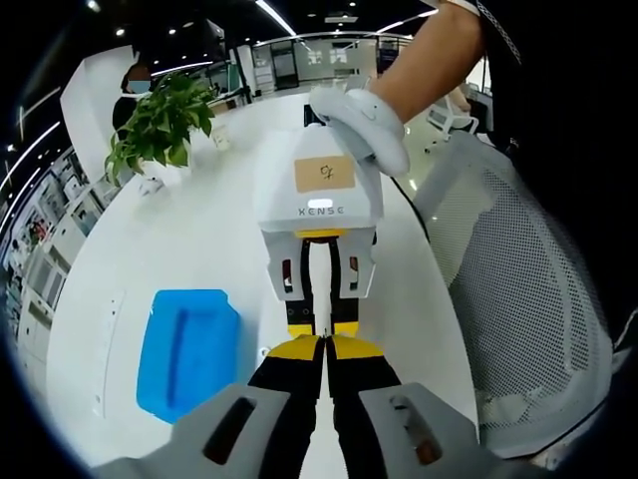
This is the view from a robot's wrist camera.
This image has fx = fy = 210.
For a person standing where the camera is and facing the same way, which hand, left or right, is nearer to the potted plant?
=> Left.
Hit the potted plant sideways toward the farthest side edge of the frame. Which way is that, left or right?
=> Right.
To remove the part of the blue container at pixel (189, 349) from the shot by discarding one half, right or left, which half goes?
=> Left.
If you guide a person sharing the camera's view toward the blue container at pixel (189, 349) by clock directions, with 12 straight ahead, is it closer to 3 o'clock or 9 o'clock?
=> 9 o'clock.
